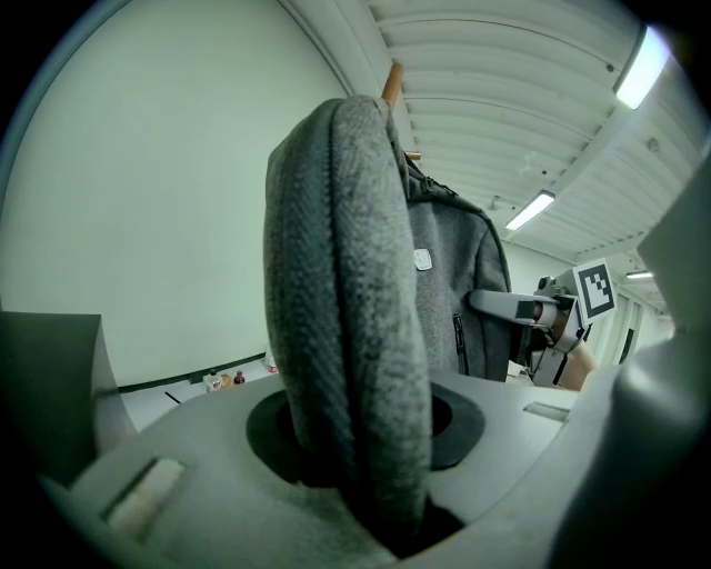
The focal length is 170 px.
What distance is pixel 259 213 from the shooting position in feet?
2.370

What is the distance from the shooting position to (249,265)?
2.489ft

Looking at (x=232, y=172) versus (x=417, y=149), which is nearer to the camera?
(x=232, y=172)

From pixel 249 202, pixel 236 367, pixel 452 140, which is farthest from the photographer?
pixel 452 140

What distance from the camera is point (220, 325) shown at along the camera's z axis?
689 mm

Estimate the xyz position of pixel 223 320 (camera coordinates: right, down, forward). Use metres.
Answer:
(-0.666, 0.187, 0.703)

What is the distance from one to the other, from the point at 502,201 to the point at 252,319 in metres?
3.455

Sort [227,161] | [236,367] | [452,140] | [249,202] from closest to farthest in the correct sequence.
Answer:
[227,161]
[249,202]
[236,367]
[452,140]

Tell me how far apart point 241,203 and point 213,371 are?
0.773 m

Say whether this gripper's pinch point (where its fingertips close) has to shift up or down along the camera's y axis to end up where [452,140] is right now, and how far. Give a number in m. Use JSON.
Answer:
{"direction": "up", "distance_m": 1.648}

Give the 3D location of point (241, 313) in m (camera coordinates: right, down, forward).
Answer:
(-0.617, 0.164, 0.789)

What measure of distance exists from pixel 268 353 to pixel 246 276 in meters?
0.557

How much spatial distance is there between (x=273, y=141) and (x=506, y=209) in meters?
3.293

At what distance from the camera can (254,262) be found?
0.783 metres

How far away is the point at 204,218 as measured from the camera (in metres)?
0.508

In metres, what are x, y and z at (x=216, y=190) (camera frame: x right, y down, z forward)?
(-0.567, -0.375, 0.506)

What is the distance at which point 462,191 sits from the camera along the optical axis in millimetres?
2235

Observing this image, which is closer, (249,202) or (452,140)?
(249,202)

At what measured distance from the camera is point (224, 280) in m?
0.663

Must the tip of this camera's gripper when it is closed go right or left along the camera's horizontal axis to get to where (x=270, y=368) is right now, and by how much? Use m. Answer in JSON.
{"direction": "left", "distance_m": 0.585}

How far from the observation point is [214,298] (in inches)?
25.11

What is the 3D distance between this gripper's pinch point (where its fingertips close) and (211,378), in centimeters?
88.2

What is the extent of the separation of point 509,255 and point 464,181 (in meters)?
2.201

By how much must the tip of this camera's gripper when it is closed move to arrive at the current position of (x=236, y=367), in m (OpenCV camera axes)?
(-0.750, 0.463, 0.728)

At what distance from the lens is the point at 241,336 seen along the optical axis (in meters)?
0.827

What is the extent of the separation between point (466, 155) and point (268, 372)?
9.559 ft

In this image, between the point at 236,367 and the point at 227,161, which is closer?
the point at 227,161
